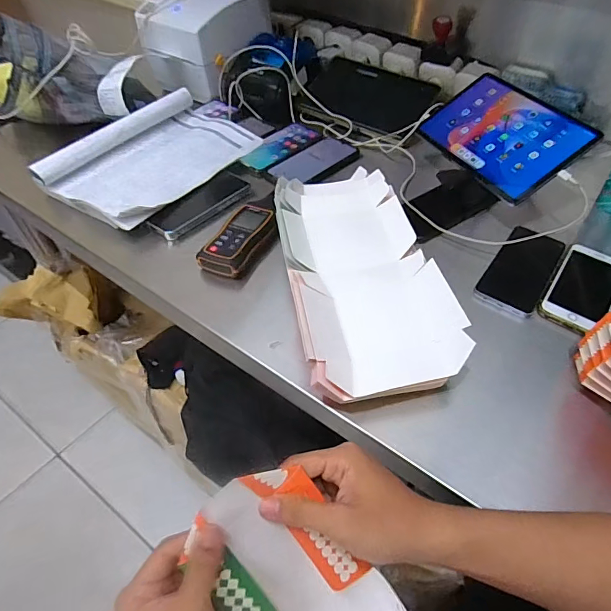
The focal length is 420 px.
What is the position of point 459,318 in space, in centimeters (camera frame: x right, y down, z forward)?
(16.3, 1.3, 42.5)

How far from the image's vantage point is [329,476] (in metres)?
0.33

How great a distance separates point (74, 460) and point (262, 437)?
937 mm

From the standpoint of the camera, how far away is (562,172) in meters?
0.55

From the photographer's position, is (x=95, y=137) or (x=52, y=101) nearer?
(x=95, y=137)

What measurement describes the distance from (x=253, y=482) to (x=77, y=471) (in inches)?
44.62

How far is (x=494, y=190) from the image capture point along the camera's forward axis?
0.60 meters

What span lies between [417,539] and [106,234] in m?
0.57

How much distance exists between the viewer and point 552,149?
0.57m

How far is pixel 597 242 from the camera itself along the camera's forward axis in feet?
2.19

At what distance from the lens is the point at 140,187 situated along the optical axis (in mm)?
647

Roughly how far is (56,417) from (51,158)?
0.98m

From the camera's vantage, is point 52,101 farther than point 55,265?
No

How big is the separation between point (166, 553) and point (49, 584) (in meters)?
1.00

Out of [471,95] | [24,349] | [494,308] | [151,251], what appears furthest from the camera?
[24,349]

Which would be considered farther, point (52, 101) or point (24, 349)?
point (24, 349)

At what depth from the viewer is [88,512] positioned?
3.746ft

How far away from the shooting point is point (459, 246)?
57.8 centimetres

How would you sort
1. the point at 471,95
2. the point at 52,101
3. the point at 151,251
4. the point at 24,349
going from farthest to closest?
the point at 24,349, the point at 52,101, the point at 471,95, the point at 151,251

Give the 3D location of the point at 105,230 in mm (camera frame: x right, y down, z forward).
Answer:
(-282, -108, 642)

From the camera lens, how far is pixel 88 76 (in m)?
0.78

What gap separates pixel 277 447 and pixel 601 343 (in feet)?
1.33

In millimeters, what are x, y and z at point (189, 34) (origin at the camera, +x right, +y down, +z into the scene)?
(-203, -492, 789)
